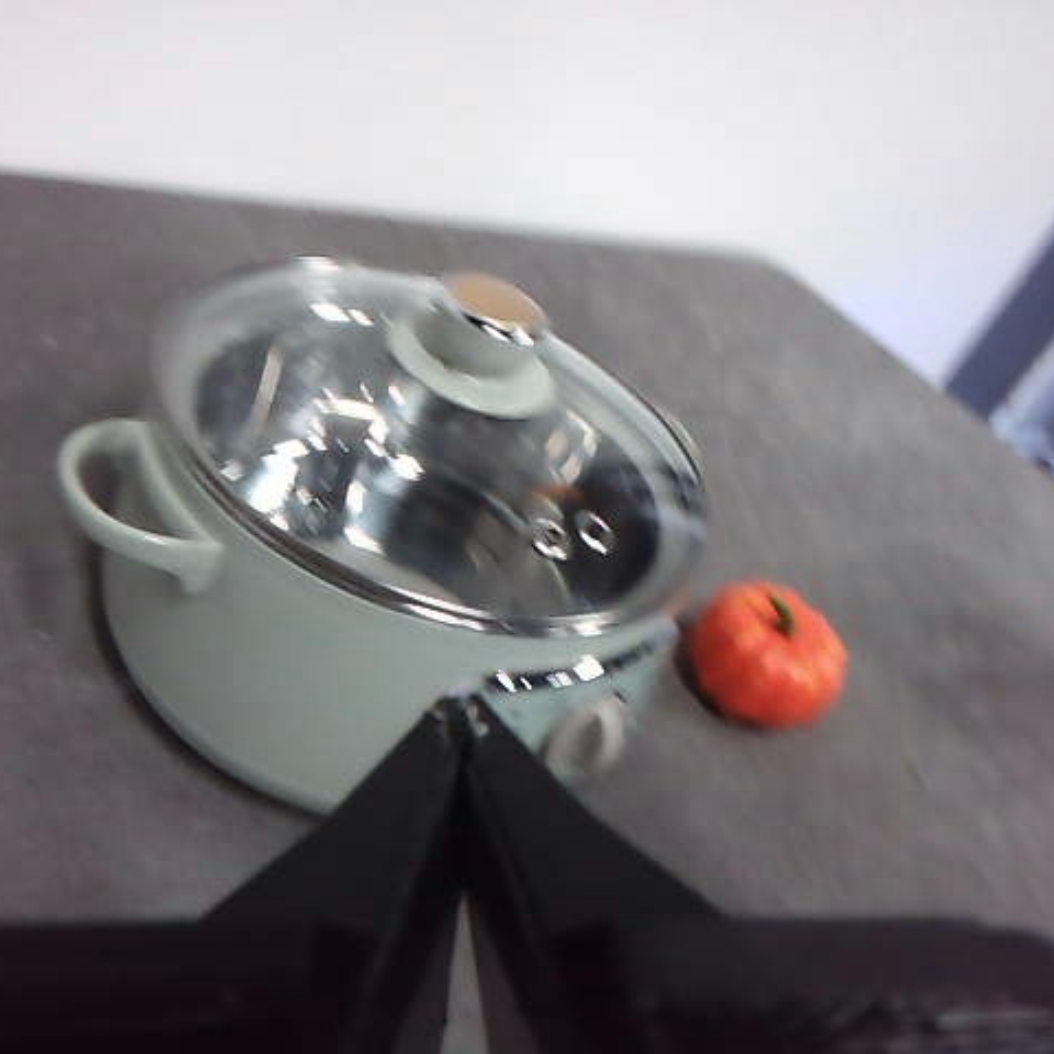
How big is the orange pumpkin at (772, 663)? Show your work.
True size ≈ 8.2 cm
Edge pixels: (705, 609), (828, 708)
Apparent size = √((828 − 705)² + (708 − 609)²) = 158 px
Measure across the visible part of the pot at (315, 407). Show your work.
True size ≈ 26.5 cm
Edge pixels: (103, 562), (700, 483)
Apparent size = √((700 − 103)² + (562 − 483)²) = 602 px
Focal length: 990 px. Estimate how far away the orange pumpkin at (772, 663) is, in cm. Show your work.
Distance = focal length × true size ÷ apparent size = 990 × 8.2 ÷ 158 = 51.4 cm
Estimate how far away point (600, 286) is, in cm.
98.2
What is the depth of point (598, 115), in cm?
100.2
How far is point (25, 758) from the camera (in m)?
0.391
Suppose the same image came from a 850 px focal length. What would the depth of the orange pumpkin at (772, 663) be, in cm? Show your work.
Distance = focal length × true size ÷ apparent size = 850 × 8.2 ÷ 158 = 44.1 cm
